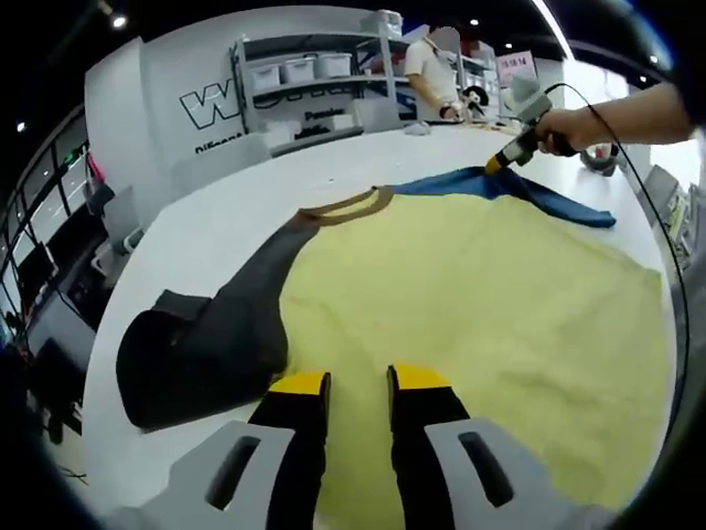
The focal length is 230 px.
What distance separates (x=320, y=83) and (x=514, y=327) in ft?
7.657

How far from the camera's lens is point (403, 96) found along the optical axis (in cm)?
265.6

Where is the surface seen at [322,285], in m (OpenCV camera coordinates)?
(-0.028, 0.016, 0.181)

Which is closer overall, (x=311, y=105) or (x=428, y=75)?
(x=428, y=75)

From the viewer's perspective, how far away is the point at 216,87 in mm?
1536

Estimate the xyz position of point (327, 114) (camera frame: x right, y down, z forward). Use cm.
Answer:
(-37.2, -180.1, 238.0)

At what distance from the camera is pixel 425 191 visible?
0.307 metres

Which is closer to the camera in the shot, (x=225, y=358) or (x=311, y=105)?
(x=225, y=358)

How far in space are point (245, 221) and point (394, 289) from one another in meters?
0.272

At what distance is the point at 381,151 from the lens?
1.978ft

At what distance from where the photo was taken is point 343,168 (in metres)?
0.489

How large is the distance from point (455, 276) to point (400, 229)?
8.5cm

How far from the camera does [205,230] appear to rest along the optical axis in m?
0.339

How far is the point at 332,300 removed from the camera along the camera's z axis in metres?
0.167

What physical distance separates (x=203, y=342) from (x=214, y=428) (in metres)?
0.067

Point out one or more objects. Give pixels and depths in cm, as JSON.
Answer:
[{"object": "dark sleeve", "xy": [210, 342], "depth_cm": 13.9}, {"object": "yellow garment", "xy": [463, 298], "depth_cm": 15.1}]

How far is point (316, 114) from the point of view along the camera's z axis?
230.6 cm

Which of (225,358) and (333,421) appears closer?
(333,421)
